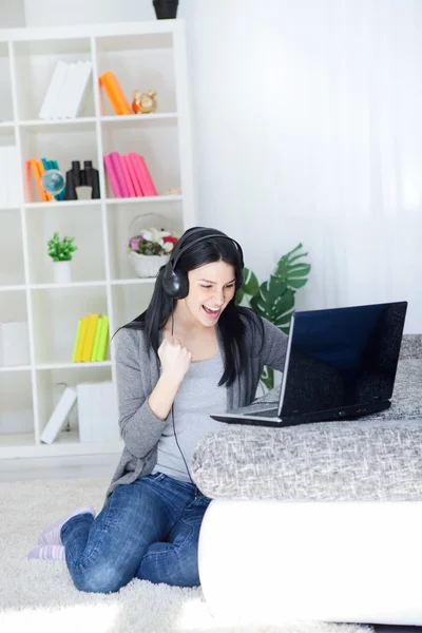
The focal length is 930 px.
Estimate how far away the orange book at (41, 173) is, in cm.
428.1
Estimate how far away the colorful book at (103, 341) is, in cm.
427.3
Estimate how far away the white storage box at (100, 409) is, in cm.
426.6
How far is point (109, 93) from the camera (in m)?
4.238
